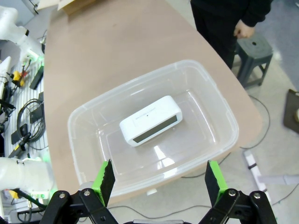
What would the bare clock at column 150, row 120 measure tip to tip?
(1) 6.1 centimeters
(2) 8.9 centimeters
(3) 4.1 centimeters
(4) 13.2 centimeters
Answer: (4)
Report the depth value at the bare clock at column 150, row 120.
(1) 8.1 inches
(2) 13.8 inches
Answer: (2)
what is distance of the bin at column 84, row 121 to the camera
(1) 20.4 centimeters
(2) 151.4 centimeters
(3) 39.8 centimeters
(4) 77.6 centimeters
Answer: (3)
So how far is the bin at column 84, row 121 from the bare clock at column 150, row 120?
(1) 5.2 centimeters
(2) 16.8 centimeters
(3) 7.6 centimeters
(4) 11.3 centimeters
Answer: (2)
